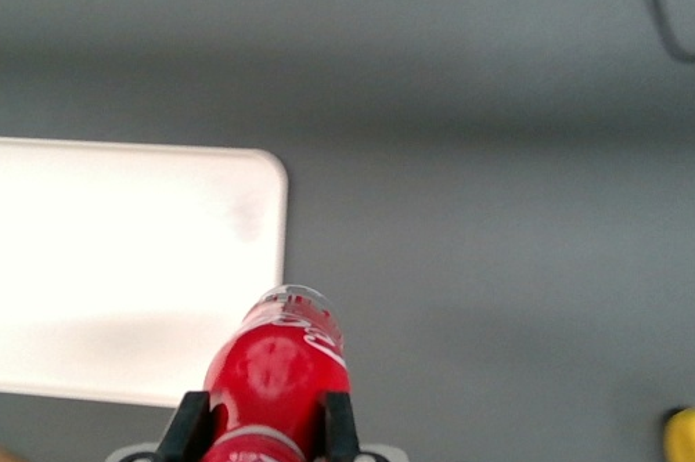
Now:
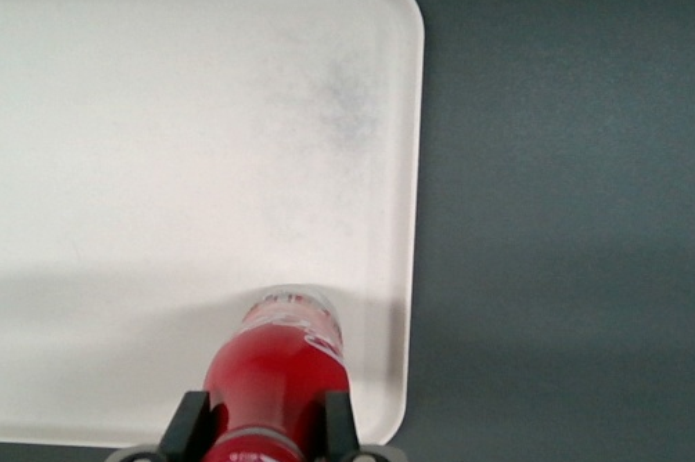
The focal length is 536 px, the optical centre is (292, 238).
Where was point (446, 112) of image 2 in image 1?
[300, 222]
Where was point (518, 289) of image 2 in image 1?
[340, 318]
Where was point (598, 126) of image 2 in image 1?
[381, 231]
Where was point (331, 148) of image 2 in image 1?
[238, 240]
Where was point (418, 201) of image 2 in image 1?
[285, 269]
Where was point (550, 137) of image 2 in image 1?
[355, 236]
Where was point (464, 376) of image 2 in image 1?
hidden
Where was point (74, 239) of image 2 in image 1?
[100, 285]
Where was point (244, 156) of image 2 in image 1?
[192, 243]
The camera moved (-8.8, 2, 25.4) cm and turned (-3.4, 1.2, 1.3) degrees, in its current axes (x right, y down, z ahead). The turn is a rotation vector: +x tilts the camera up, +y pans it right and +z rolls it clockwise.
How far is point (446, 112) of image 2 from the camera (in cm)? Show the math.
Same point in image 1: (300, 222)
Lens distortion: small
Without the rotation = (300, 222) rotated by (3.4, -1.2, -1.3) degrees = (288, 190)
Disparity in x = 288 - 446 = -158 px
Pixels from centre = 288 - 292 = -4 px
Depth = (focal length · move right - pixels from centre · move ahead) / disparity = (536 · (-8.8) - (-4) · 25.4) / (-158) = (-4716.8 - (-101.6)) / (-158) = -4615.2 / (-158) = 29.2 cm
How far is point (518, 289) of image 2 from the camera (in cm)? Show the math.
Same point in image 1: (340, 318)
Lens distortion: small
Without the rotation = (340, 318) rotated by (3.4, -1.2, -1.3) degrees = (330, 285)
Disparity in x = 330 - 518 = -188 px
Pixels from centre = 330 - 292 = 38 px
Depth = (focal length · move right - pixels from centre · move ahead) / disparity = (536 · (-8.8) - 38 · 25.4) / (-188) = (-4716.8 - 965.2) / (-188) = -5682 / (-188) = 30.2 cm
